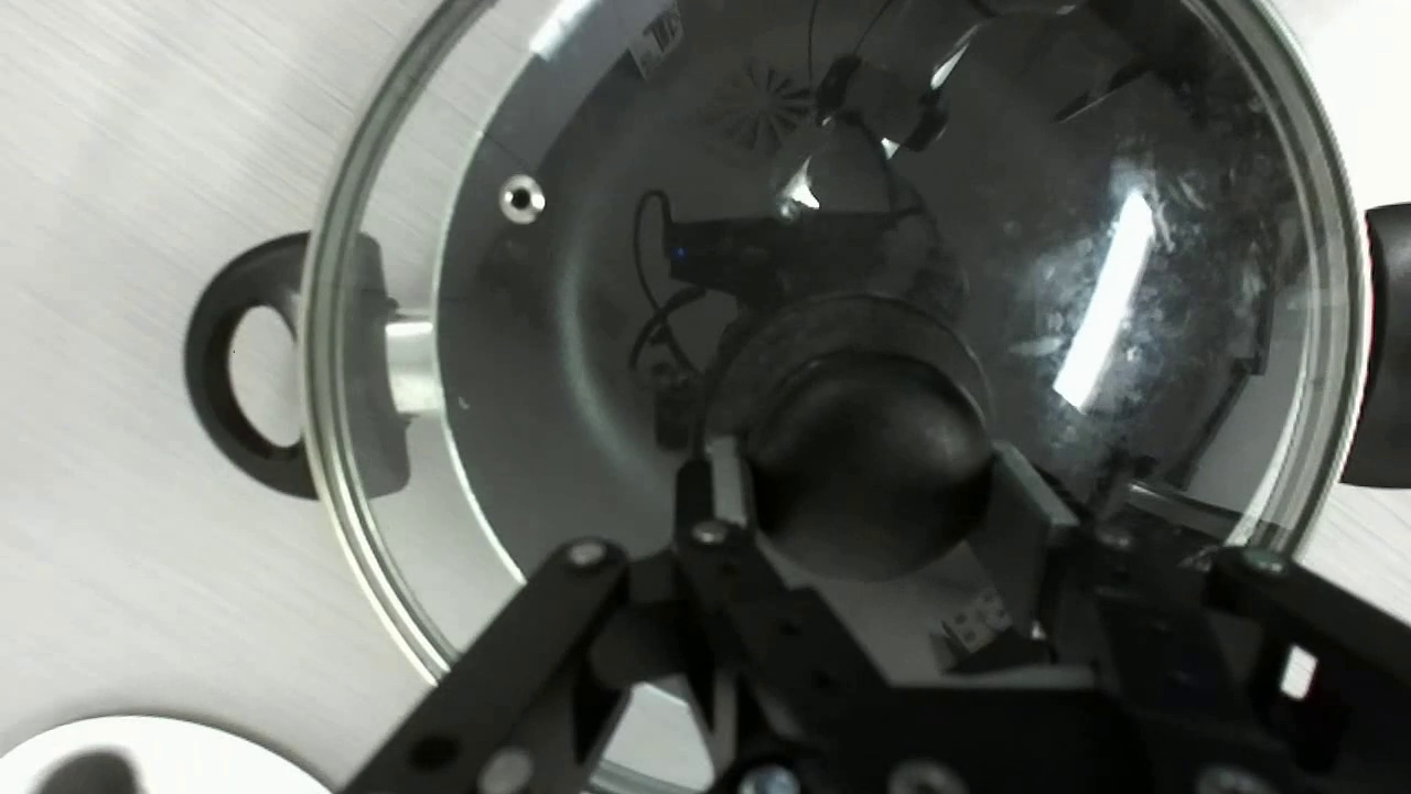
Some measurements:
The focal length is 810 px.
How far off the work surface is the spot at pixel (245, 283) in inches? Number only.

4.3

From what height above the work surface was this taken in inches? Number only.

13.2

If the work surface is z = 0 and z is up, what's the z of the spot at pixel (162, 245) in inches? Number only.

0.0

